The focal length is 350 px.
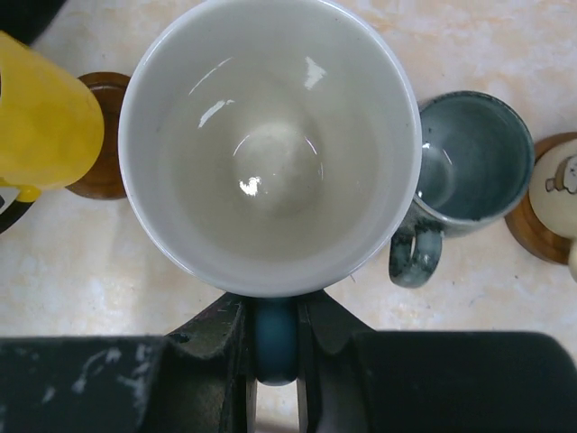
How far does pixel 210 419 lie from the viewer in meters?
0.053

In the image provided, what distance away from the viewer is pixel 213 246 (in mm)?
108

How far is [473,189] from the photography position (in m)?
0.258

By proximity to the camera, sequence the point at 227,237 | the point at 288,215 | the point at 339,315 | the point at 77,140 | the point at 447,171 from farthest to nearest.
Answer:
the point at 447,171, the point at 77,140, the point at 288,215, the point at 227,237, the point at 339,315

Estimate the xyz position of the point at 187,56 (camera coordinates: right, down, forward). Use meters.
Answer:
(-0.028, -0.046, 0.099)

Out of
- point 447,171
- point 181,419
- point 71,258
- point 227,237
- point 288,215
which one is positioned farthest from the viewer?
point 71,258

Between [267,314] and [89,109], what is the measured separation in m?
0.193

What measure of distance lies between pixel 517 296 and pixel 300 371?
0.901ft

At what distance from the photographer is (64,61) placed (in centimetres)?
31.1

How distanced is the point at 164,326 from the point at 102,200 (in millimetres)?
121

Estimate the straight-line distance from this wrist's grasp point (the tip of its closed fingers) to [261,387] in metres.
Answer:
0.188

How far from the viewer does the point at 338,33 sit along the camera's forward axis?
9.8 centimetres

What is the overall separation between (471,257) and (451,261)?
1.7 centimetres

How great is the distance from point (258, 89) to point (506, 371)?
4.46 inches

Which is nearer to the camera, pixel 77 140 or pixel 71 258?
pixel 77 140

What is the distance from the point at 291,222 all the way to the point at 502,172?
17.4cm

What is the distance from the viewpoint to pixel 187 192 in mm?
116

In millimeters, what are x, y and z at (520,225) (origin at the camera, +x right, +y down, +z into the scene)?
(187, 5, 281)

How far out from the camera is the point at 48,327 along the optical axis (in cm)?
30.0

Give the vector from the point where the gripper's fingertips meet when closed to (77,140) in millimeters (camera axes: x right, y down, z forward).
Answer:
(-125, -69, 65)

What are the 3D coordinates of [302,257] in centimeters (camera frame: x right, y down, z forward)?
(0.4, 1.2, 10.7)

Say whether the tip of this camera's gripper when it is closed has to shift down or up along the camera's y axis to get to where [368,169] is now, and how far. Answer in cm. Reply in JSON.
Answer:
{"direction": "up", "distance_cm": 3.6}

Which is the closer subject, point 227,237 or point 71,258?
point 227,237

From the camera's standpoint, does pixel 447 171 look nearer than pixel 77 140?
No

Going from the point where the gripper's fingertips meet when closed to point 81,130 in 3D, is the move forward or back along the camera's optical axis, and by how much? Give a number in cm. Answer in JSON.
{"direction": "forward", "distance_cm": 6.5}

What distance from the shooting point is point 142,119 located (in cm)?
9.7

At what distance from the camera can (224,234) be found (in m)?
0.118
